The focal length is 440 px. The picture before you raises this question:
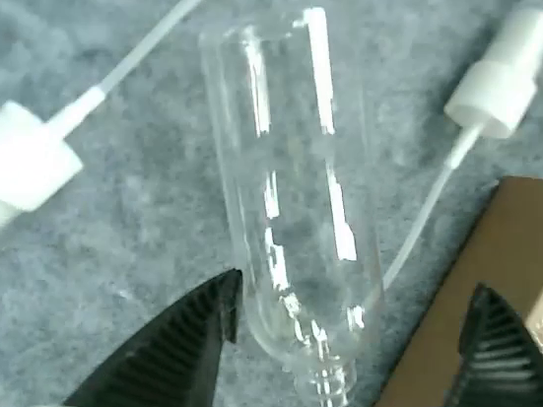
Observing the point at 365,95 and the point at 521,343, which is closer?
the point at 521,343

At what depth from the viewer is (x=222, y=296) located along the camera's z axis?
11.3cm

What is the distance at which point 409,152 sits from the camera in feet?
0.51

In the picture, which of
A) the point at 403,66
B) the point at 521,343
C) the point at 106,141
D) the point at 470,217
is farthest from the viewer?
the point at 470,217

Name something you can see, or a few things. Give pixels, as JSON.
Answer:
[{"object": "cardboard box", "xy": [507, 290]}]

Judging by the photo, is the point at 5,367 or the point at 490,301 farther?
the point at 5,367

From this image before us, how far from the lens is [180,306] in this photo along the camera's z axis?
0.353ft

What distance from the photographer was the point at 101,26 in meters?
0.12

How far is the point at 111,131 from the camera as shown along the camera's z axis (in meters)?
0.13

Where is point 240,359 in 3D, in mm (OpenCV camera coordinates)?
(-10, 53, 152)

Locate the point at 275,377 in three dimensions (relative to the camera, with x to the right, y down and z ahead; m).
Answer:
(0.001, 0.062, 0.158)

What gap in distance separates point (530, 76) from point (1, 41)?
0.506ft

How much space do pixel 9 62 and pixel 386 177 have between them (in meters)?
0.12

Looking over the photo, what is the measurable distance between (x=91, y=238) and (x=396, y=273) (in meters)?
0.10

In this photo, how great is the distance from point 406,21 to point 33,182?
0.12 m

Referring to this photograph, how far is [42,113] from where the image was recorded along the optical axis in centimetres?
12.1

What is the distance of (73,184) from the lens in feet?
0.42

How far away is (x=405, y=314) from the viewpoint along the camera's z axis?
169 millimetres
